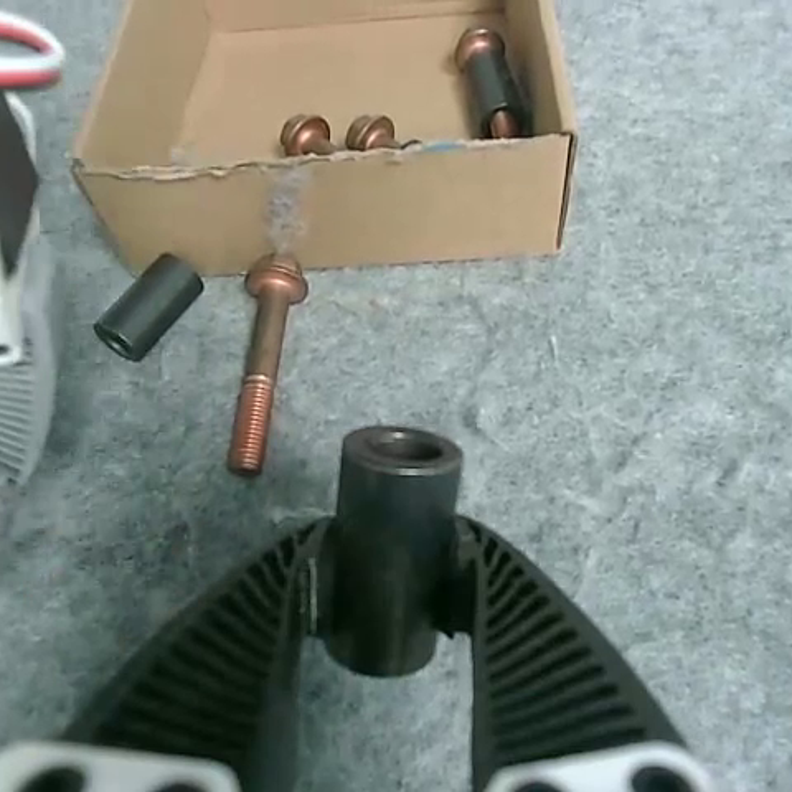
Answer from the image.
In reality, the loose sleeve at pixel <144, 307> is 2 cm wide.
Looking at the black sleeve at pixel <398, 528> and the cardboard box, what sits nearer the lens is the black sleeve.
